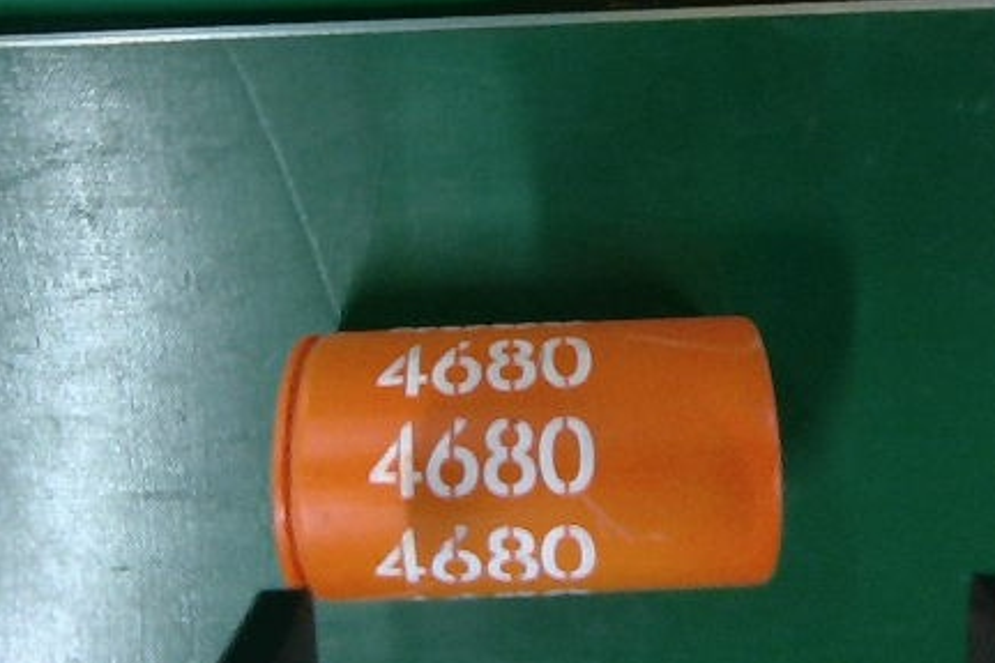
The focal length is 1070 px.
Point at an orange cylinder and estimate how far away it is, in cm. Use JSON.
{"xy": [558, 459], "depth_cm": 17.1}
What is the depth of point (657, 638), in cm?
22.3
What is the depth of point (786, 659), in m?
0.224
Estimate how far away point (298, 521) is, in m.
0.174
